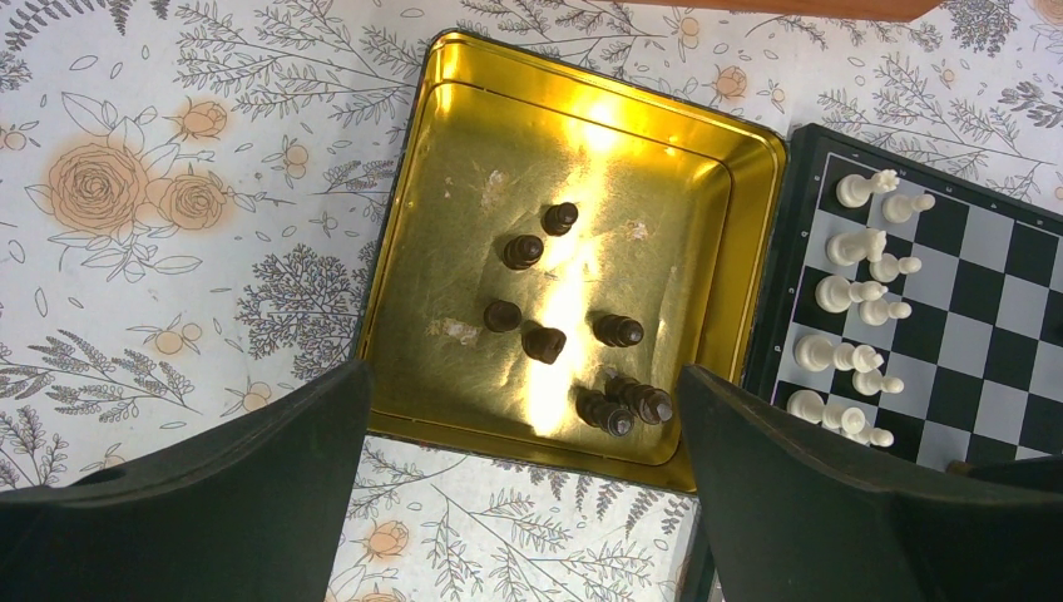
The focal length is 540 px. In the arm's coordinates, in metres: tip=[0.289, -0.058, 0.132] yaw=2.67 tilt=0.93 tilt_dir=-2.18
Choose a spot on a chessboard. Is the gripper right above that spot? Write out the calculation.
Chessboard: at (972, 351)
Where the gripper would land: (485, 354)
Offset right in the picture ~ 0.276 m
Offset up in the picture ~ 0.000 m
Picture right, in the arm's axes = (cos(yaw), sin(yaw)) = (cos(2.67), sin(2.67)) = (-0.891, 0.454)
Picture up, in the arm's axes = (-sin(yaw), cos(yaw)) = (-0.454, -0.891)
Move = offset right * picture right + offset up * picture up = 0.276 * (-0.891, 0.454) + 0.000 * (-0.454, -0.891) = (-0.246, 0.125) m
New position = tip + move = (0.289, -0.058) + (-0.246, 0.125) = (0.043, 0.067) m
Distance to move = sqrt((-0.246)**2 + 0.125**2) = 0.276 m
Lined up (within 0.02 m)? 0.276 >= 0.02, so no
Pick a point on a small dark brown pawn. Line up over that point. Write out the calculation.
Small dark brown pawn: at (522, 251)
Where the gripper would land: (485, 354)
Offset right in the picture ~ 0.015 m
Offset up in the picture ~ 0.049 m
Picture right, in the arm's axes = (cos(yaw), sin(yaw)) = (cos(2.67), sin(2.67)) = (-0.891, 0.454)
Picture up, in the arm's axes = (-sin(yaw), cos(yaw)) = (-0.454, -0.891)
Move = offset right * picture right + offset up * picture up = 0.015 * (-0.891, 0.454) + 0.049 * (-0.454, -0.891) = (-0.036, -0.037) m
New position = tip + move = (0.289, -0.058) + (-0.036, -0.037) = (0.253, -0.095) m
Distance to move = sqrt((-0.036)**2 + (-0.037)**2) = 0.052 m
Lined up before the move (within 0.02 m)? 0.052 >= 0.02, so no
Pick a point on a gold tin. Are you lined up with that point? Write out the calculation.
Gold tin: at (537, 134)
Where the gripper would land: (485, 354)
Offset right in the picture ~ 0.026 m
Offset up in the picture ~ 0.111 m
Picture right, in the arm's axes = (cos(yaw), sin(yaw)) = (cos(2.67), sin(2.67)) = (-0.891, 0.454)
Picture up, in the arm's axes = (-sin(yaw), cos(yaw)) = (-0.454, -0.891)
Move = offset right * picture right + offset up * picture up = 0.026 * (-0.891, 0.454) + 0.111 * (-0.454, -0.891) = (-0.074, -0.087) m
New position = tip + move = (0.289, -0.058) + (-0.074, -0.087) = (0.215, -0.145) m
Distance to move = sqrt((-0.074)**2 + (-0.087)**2) = 0.114 m
Lined up (within 0.02 m)? 0.114 >= 0.02, so no
